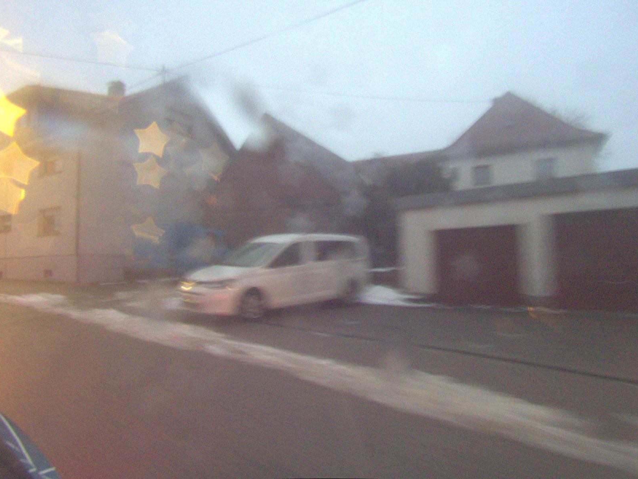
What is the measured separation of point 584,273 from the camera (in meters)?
8.49

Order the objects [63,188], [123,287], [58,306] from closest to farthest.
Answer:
[58,306] → [123,287] → [63,188]

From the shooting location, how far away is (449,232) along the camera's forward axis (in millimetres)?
10342

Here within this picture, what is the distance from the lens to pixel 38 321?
28.1ft

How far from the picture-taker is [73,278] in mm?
17082

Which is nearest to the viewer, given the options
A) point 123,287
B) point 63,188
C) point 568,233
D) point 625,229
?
point 625,229

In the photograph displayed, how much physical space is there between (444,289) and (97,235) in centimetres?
1474

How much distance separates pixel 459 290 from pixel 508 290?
1173 mm

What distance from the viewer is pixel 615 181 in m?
7.95

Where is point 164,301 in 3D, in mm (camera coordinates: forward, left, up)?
(10783, 4112, -1625)

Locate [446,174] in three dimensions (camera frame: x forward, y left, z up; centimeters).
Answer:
(1474, -476, 235)

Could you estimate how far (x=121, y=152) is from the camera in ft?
61.2

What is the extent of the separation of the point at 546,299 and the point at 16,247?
22.6 meters

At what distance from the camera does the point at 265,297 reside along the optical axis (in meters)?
8.12

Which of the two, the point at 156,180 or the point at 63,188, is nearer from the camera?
the point at 63,188

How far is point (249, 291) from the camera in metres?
7.84

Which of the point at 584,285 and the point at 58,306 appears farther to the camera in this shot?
the point at 58,306

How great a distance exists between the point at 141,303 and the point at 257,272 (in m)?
4.37

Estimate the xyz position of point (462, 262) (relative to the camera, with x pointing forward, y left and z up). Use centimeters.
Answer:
(1020, -372, -58)

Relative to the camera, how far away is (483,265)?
9829mm

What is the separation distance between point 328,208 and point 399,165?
7159 millimetres

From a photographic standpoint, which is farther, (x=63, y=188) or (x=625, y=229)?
(x=63, y=188)

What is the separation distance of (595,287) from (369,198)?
7902mm
